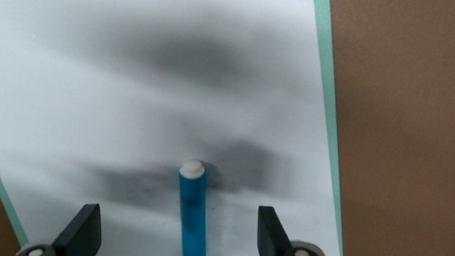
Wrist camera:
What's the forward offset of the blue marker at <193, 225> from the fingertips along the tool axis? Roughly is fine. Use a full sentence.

Ignoring sideways offset, the blue marker at <193, 225> is ahead of the fingertips along the approach axis by 29mm.

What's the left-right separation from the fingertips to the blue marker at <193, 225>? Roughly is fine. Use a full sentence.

Relative to the jaws, the side-to-side position of the blue marker at <193, 225> is 6mm to the right.

